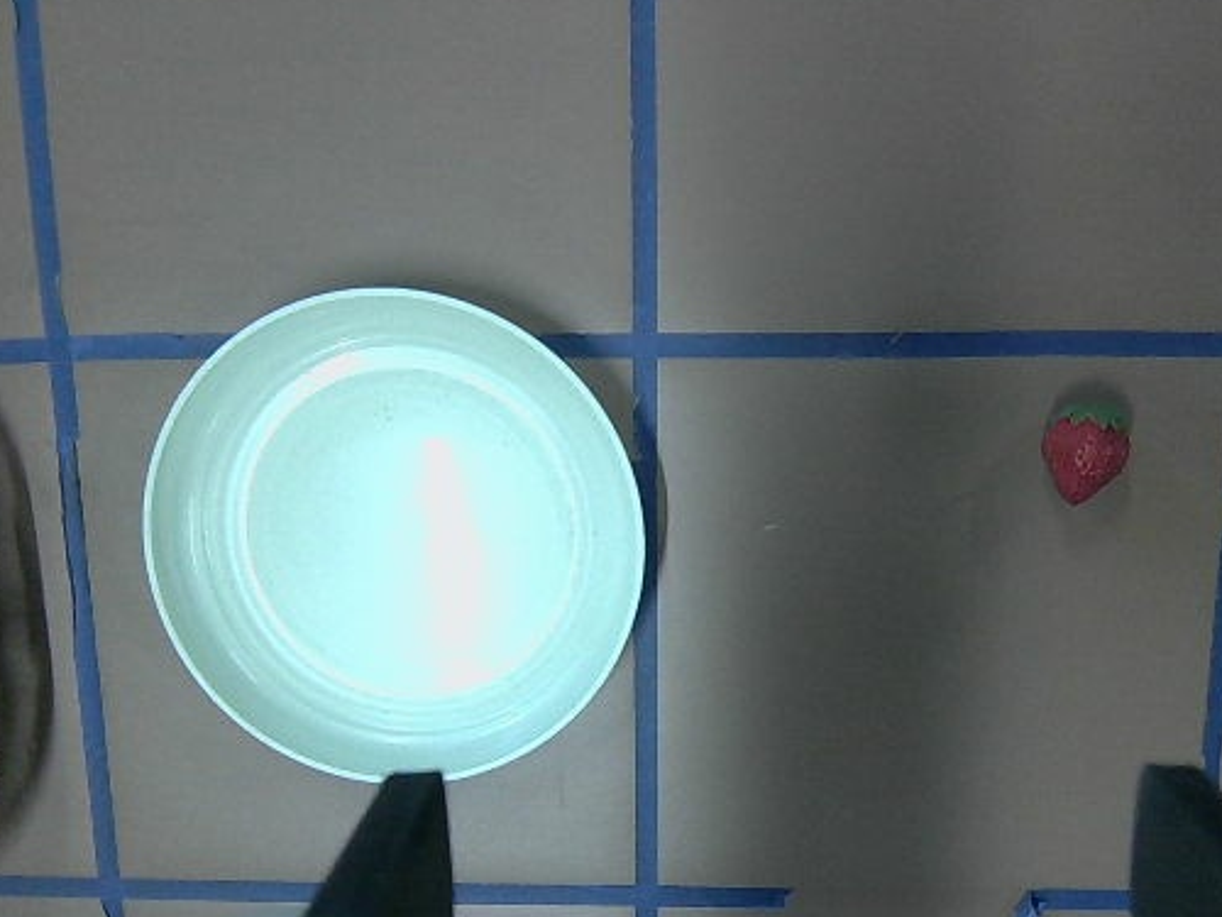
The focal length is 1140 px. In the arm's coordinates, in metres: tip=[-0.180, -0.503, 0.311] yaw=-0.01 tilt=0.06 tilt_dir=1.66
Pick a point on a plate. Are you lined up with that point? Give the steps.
Plate: pixel (397, 519)
Where the gripper would land: (757, 508)
Offset right in the picture: about -0.146 m
Offset up in the picture: about -0.002 m
Picture right, in the arm's axes = (cos(yaw), sin(yaw)) = (cos(-0.01), sin(-0.01)) = (1.000, -0.010)
Picture up, in the arm's axes = (-sin(yaw), cos(yaw)) = (0.010, 1.000)
Move = offset right * picture right + offset up * picture up = -0.146 * (1.000, -0.010) + (-0.002) * (0.010, 1.000) = (-0.146, -0.001) m
Target = tip + move = (-0.180, -0.503) + (-0.146, -0.001) = (-0.326, -0.504) m
Distance to move = sqrt((-0.146)^2 + (-0.001)^2) = 0.146 m
Lined up (within 0.02 m)? 0.146 >= 0.02, so no
